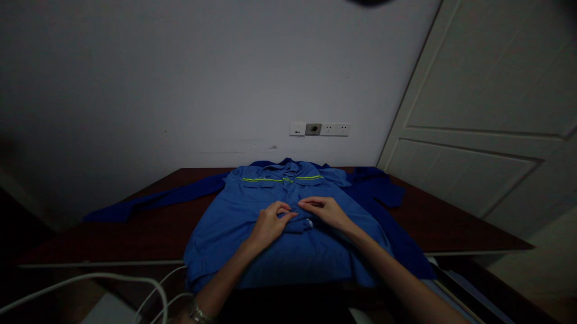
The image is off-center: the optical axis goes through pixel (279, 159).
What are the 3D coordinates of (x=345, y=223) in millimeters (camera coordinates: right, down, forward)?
(129, 166, 273)

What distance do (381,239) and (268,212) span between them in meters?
0.295

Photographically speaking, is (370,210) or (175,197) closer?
(370,210)

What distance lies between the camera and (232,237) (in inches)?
13.23

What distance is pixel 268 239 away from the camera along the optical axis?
262 millimetres

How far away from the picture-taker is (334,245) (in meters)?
0.333

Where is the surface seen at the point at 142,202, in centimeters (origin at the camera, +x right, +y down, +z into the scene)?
(-46.0, 18.8, 46.6)

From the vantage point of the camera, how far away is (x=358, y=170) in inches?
27.51

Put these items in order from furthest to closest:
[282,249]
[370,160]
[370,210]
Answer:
[370,160], [370,210], [282,249]

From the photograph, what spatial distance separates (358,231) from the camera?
0.875ft

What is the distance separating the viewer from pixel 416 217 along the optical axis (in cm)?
44.0

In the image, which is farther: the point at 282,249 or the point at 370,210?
the point at 370,210

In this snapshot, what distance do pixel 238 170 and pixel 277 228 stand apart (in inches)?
19.10

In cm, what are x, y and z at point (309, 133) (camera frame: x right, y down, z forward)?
(16.5, -19.6, 77.5)

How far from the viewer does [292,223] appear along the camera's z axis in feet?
1.089

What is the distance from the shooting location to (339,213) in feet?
0.955

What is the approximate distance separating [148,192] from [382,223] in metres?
0.878

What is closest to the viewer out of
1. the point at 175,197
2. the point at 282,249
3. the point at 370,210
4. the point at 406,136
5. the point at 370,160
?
the point at 282,249

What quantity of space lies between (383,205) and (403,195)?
0.134 meters

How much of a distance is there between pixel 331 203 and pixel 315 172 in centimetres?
39.7

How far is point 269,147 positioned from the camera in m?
0.809

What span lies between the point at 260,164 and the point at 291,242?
1.744ft
